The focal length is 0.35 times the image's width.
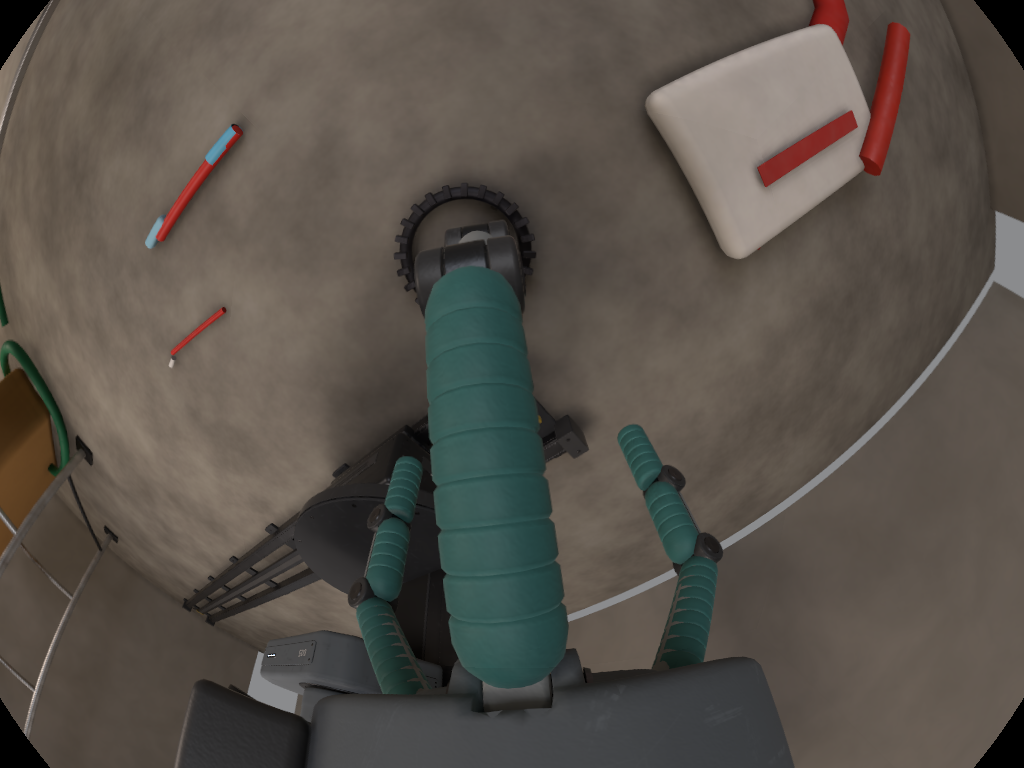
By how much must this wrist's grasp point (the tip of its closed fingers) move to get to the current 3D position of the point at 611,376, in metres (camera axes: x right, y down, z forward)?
(0.204, -0.022, 0.545)

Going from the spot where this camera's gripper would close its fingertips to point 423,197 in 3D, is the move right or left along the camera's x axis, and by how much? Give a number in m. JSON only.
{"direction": "left", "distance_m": 0.143}

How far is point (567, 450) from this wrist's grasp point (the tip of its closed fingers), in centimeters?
58.4

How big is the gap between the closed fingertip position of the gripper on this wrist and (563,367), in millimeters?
538

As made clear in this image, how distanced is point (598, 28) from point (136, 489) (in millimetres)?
2036

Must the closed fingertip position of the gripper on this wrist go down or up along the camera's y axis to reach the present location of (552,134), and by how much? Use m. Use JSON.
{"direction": "up", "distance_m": 0.405}

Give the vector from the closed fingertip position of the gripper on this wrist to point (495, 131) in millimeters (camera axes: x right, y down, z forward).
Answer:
(-25, -405, 300)

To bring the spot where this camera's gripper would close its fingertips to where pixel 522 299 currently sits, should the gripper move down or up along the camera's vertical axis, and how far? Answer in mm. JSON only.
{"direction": "up", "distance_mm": 20}

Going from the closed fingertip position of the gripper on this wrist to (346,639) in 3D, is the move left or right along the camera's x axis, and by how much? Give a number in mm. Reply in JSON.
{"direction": "left", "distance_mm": 220}

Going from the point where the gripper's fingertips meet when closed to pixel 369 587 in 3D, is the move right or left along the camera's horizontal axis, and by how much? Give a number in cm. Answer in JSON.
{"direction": "left", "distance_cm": 5.7}

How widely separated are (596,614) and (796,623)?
2.750ft

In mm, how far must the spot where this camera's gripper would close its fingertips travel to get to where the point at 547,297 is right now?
484

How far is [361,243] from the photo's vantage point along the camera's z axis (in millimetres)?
554

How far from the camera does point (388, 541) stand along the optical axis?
0.143 m

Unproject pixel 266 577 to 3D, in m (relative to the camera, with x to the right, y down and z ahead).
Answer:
(-0.990, 0.780, 1.078)

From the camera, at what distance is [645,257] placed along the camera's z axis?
0.596m

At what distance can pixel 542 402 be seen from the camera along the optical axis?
2.436 ft

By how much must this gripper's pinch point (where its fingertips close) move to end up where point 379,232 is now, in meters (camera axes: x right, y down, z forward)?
(-0.223, -0.262, 0.371)

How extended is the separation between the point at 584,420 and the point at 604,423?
49 millimetres

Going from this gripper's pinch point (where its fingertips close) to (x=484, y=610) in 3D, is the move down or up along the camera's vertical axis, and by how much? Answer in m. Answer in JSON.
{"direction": "down", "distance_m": 0.020}
